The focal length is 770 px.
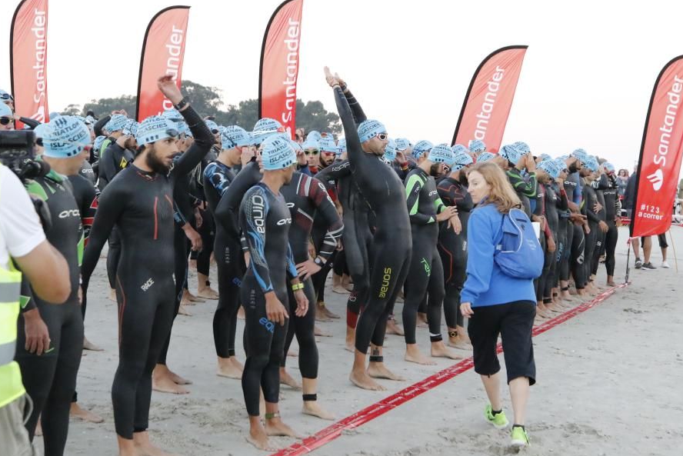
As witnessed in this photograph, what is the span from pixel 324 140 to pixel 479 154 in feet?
7.36

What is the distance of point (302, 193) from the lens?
19.8ft

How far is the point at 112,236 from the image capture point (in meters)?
7.41

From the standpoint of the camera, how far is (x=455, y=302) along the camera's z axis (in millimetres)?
8696

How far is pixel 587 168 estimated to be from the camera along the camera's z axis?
12.6 m

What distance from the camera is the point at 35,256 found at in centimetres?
227

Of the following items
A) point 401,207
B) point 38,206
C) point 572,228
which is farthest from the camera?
point 572,228

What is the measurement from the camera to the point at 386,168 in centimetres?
697

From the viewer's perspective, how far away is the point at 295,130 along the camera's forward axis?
46.7 ft

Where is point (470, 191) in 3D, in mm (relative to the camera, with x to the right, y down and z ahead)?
(909, -260, 5436)

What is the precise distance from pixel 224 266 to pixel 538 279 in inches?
213

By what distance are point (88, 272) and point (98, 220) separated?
0.46m

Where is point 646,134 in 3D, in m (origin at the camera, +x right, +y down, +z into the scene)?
(5.34, -1.64, 13.45)

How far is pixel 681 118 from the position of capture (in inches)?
527

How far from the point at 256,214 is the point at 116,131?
570 centimetres

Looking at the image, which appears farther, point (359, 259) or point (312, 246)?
point (312, 246)

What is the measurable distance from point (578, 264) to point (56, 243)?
399 inches

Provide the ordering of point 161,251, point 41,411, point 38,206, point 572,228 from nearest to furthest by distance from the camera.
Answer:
1. point 38,206
2. point 41,411
3. point 161,251
4. point 572,228

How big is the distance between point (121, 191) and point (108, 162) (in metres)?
5.09

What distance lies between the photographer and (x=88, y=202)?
4.80 metres

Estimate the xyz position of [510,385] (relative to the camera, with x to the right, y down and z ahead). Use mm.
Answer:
(1160, 1083, 5300)

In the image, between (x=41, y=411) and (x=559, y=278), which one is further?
(x=559, y=278)
